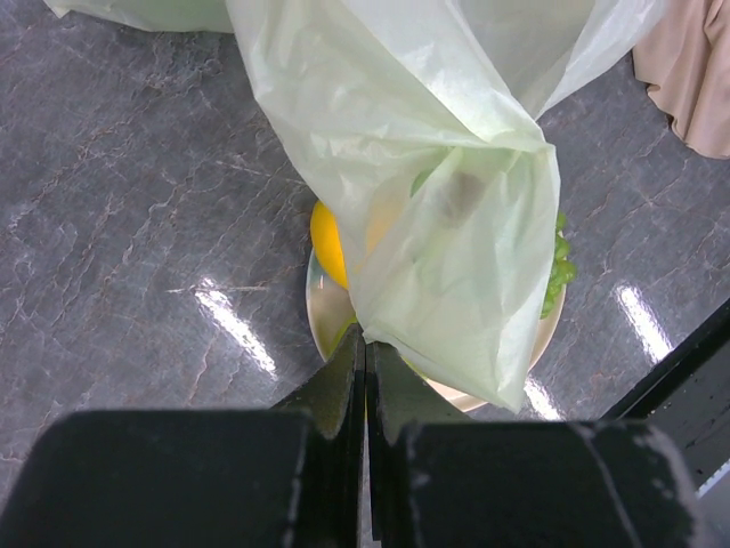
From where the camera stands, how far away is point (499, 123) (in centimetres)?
12.6

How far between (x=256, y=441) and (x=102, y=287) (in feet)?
1.005

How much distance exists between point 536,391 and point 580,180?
0.596 feet

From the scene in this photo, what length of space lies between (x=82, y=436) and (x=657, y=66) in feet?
1.461

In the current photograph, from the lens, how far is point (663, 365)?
0.422 metres

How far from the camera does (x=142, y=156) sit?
0.282 m

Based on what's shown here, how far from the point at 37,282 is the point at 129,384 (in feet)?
0.285

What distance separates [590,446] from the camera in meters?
0.032

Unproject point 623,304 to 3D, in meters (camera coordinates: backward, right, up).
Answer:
(-0.396, 0.225, -0.026)

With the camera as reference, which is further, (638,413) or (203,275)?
(638,413)

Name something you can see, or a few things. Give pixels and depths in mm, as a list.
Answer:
- mango (327, 243): 275 mm
- bag (432, 171): 134 mm

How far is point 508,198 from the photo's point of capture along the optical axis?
12.2cm

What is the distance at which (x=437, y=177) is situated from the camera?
0.429ft

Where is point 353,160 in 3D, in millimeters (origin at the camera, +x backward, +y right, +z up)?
(-143, -6, 37)

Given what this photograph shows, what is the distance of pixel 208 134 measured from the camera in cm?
28.9

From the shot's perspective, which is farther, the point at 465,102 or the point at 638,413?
the point at 638,413

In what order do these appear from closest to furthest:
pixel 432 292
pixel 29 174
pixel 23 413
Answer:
1. pixel 432 292
2. pixel 29 174
3. pixel 23 413

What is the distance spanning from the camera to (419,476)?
3.2 cm
